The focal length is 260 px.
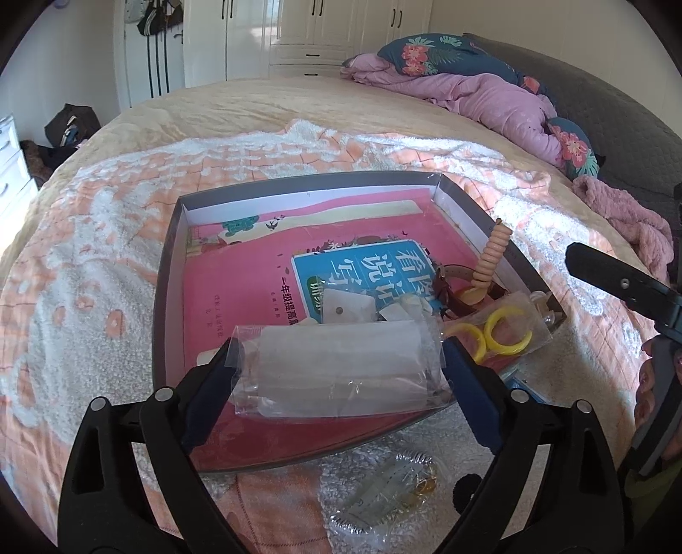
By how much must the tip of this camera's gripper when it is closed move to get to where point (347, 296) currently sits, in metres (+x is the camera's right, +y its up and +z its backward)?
(0.005, 0.017, -0.058)

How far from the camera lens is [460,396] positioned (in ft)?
0.268

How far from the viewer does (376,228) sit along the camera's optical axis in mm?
261

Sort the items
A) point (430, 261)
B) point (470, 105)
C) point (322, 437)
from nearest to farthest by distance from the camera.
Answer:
point (322, 437) < point (430, 261) < point (470, 105)

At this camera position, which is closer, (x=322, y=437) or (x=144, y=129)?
(x=322, y=437)

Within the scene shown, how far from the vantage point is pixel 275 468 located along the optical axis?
0.374 feet

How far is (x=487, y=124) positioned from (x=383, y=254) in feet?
3.418

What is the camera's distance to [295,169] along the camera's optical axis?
0.336 m

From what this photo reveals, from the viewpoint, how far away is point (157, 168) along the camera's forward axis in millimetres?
320

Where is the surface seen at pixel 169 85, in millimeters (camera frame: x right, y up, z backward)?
(-1913, 2089, -1902)

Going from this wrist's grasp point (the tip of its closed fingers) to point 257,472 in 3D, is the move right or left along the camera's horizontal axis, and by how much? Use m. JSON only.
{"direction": "left", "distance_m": 0.047}

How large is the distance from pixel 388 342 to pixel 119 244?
10.89 inches

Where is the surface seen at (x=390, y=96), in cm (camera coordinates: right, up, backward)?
(21.9, 77.2, -95.8)

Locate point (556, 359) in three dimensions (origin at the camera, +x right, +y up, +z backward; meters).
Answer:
(0.203, -0.082, -0.173)

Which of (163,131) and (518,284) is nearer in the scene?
(518,284)

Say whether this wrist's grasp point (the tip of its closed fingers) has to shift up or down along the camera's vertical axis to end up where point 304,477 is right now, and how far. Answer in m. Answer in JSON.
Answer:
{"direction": "down", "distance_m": 0.080}

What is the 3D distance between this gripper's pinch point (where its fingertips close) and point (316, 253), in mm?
107

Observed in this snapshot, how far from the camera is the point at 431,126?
2.089 feet

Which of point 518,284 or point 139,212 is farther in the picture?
point 139,212

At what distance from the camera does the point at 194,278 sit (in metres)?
0.194

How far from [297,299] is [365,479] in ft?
0.436

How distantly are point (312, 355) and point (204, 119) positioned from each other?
26.41 inches

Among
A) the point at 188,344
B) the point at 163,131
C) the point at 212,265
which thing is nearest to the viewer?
the point at 188,344

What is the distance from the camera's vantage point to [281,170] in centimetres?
33.2

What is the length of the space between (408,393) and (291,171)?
0.313m

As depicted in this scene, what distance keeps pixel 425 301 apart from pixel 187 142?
1.550 feet

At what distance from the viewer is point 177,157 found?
0.345 meters
